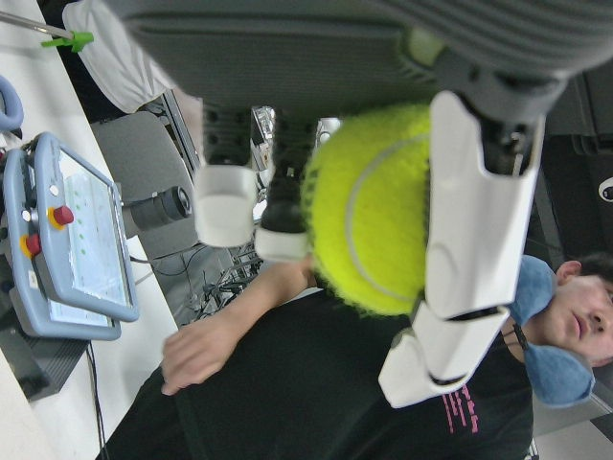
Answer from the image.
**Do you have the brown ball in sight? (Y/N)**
N

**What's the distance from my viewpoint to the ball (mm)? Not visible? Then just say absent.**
I'd estimate 106 mm.

